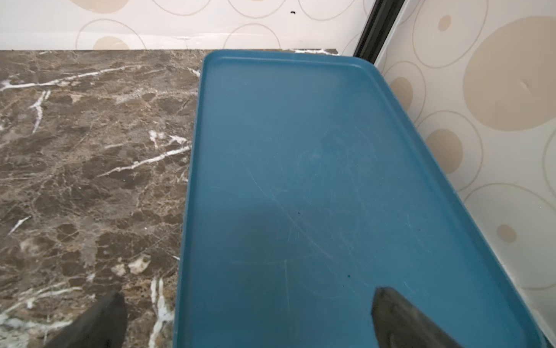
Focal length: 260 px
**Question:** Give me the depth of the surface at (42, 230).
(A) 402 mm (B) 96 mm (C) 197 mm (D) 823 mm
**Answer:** C

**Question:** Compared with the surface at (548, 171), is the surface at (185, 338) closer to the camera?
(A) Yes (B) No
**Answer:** A

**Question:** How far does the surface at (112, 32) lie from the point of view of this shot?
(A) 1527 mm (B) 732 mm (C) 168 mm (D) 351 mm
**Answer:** D

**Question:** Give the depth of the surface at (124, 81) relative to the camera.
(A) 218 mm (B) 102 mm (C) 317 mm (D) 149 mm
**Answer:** C

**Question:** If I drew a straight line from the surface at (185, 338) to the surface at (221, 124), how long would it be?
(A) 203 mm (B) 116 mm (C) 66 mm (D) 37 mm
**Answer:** A

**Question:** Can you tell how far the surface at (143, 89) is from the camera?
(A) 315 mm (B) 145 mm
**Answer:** A

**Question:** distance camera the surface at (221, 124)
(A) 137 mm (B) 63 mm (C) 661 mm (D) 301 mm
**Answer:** D

